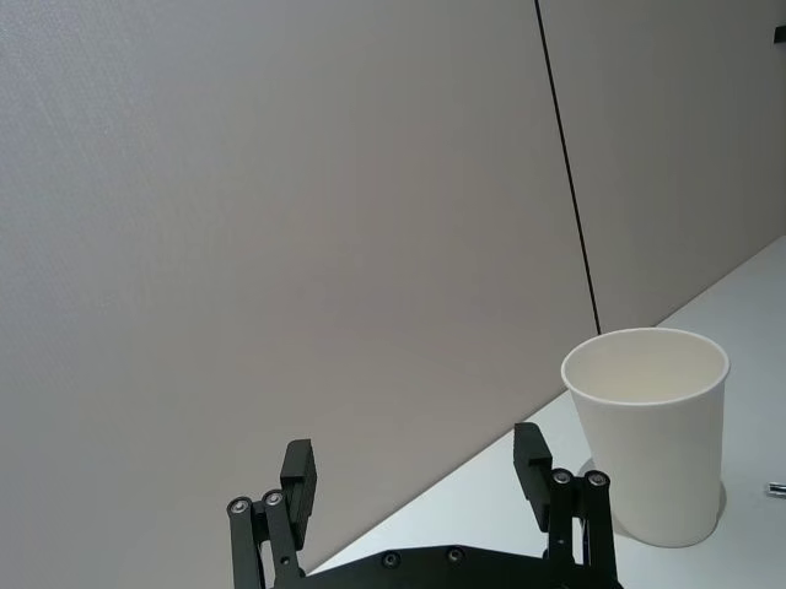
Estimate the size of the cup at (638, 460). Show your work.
Actual size ≈ 13.0 cm
Edge pixels: (634, 537), (647, 327)
Size in pixels = sqrt((647 - 634)^2 + (537 - 327)^2) = 210 px
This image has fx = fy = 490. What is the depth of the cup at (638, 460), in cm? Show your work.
Depth = focal length * actual size / size in pixels = 490 * 13.0 / 210 = 30.3 cm
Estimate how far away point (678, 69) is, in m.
0.506
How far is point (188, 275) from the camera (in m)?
0.290
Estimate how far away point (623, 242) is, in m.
0.495
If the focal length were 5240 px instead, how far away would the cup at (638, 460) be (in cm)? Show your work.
Depth = focal length * actual size / size in pixels = 5240 * 13.0 / 210 = 324.4 cm
